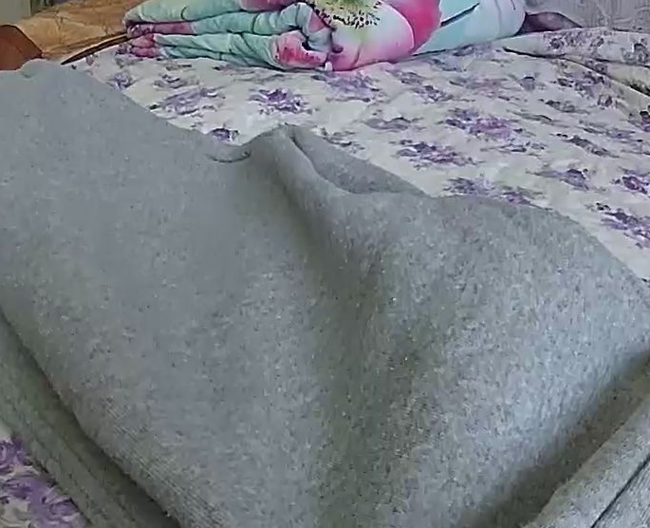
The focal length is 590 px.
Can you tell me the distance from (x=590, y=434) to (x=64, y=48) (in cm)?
92.0

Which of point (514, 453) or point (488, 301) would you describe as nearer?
point (514, 453)

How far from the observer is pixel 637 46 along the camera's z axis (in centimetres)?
65.8

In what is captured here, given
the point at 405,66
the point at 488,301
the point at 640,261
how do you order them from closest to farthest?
the point at 488,301 → the point at 640,261 → the point at 405,66

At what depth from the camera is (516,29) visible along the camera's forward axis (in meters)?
0.828

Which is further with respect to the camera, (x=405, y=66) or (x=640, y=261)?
(x=405, y=66)

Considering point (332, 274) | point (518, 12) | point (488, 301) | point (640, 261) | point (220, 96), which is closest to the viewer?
point (488, 301)

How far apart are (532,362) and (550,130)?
17.20 inches

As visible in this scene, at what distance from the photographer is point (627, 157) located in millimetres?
481

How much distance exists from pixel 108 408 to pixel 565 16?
0.914m

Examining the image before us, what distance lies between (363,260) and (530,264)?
0.160 feet

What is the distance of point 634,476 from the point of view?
112mm

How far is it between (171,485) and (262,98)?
450 millimetres

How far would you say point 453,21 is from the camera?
712 mm

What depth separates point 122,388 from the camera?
0.148m

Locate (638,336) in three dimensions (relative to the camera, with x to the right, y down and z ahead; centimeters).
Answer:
(9.1, 1.5, 15.3)

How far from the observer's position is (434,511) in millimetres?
116

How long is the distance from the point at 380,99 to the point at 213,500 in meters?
0.492

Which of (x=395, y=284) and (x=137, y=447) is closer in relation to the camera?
(x=137, y=447)

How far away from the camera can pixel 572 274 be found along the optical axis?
0.522 feet

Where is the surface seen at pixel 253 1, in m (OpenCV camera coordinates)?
(-0.076, -0.326, 0.662)

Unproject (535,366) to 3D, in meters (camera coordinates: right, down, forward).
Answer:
(0.052, 0.023, 0.137)

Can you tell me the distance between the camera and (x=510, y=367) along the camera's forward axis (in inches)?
5.36
